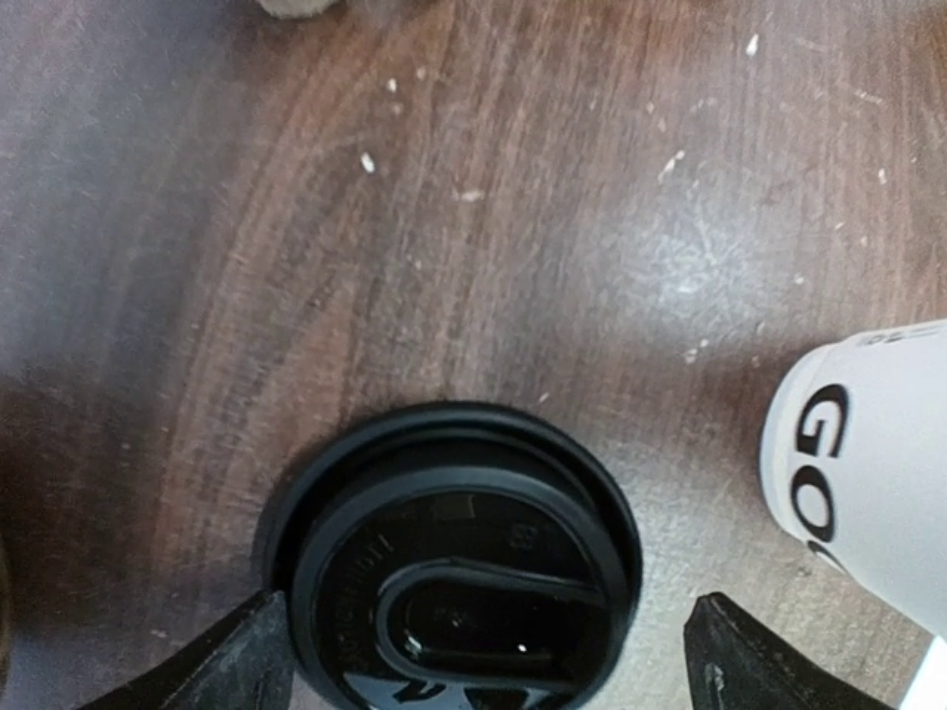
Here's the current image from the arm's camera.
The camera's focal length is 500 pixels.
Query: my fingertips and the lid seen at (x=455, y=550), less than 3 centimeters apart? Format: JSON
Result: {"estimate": true}
